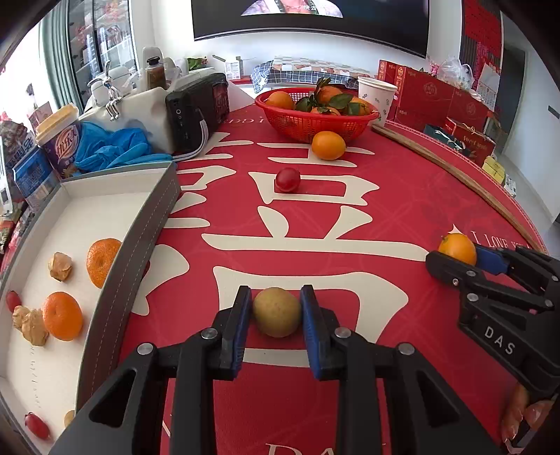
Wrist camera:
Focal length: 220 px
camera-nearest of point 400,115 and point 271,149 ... Point 271,149.
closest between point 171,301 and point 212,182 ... Point 171,301.
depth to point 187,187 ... 7.9in.
